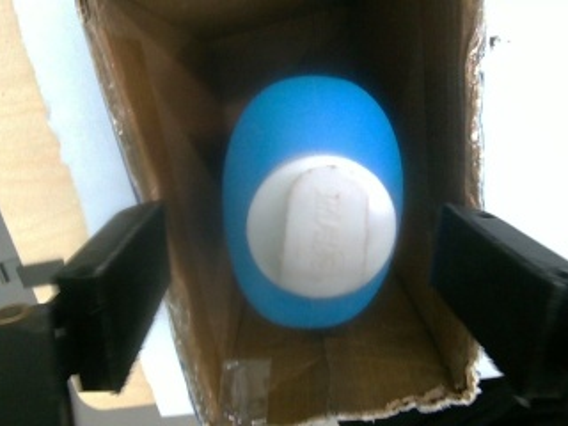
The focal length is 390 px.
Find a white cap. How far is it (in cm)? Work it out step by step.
Location: (322, 217)
Edges: (247, 227), (394, 227)
Span in the image = 394 - 247 = 147 px
Physical span ≈ 3.2 cm
Depth = focal length · physical span / span in the image = 390 · 3.2 / 147 = 8.5 cm
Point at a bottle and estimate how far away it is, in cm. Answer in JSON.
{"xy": [313, 178], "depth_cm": 7.8}
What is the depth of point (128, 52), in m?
0.115
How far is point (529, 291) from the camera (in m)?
0.068
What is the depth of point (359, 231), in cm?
7.9
